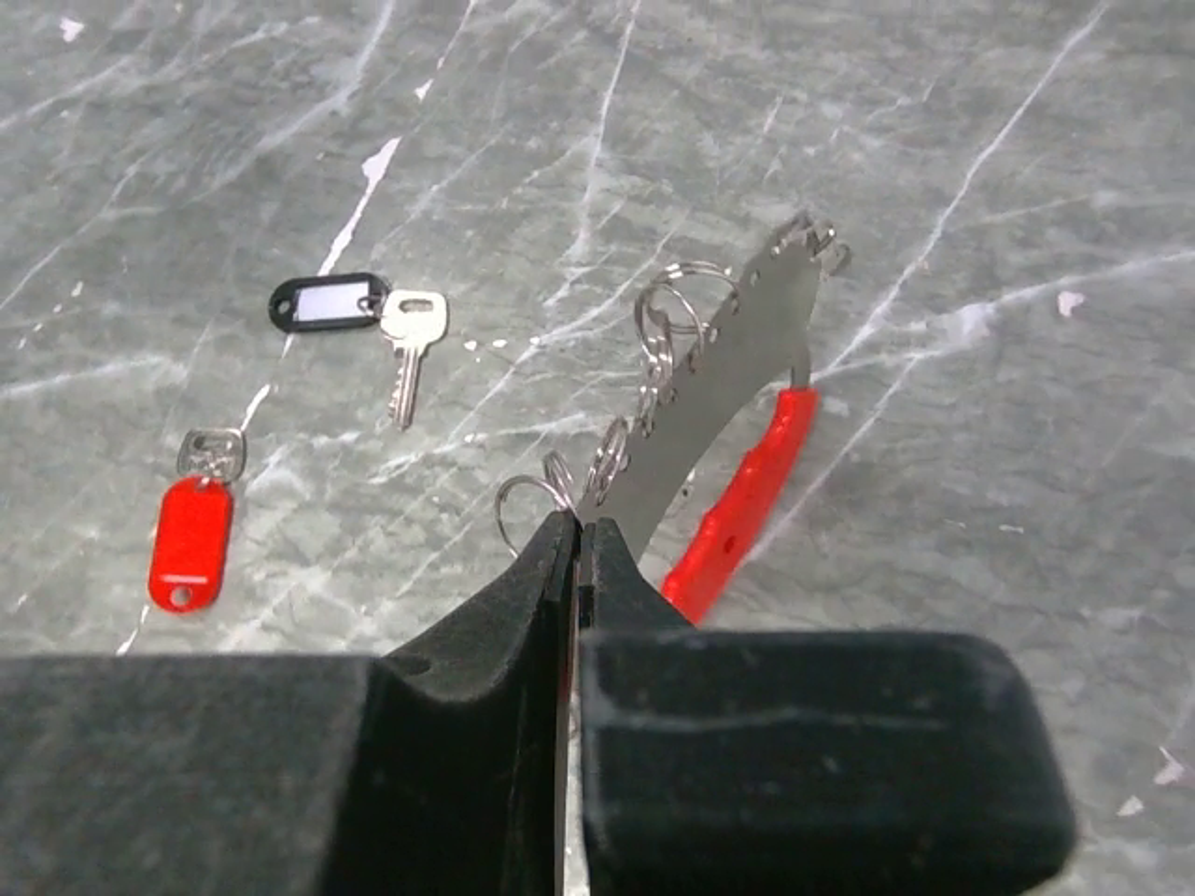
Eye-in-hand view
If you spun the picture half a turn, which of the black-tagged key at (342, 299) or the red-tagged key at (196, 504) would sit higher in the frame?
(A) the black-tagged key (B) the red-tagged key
B
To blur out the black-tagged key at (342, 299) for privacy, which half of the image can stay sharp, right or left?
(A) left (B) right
B
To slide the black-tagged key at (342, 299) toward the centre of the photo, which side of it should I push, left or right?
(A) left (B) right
A
